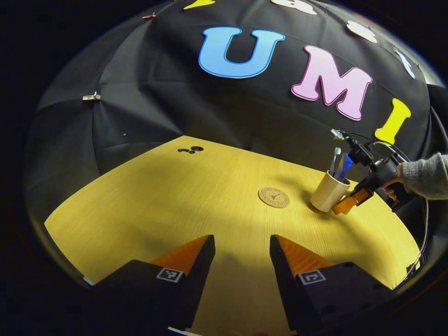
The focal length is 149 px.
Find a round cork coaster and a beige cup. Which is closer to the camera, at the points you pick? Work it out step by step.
Round cork coaster: at (274, 197), depth ≈ 41.2 cm
Beige cup: at (327, 192), depth ≈ 36.0 cm
Depths: 36.0 < 41.2
Closer: beige cup
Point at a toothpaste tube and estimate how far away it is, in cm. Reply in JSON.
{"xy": [345, 168], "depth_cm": 33.8}
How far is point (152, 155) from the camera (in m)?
0.43
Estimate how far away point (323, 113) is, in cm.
51.8
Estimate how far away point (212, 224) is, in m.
0.27
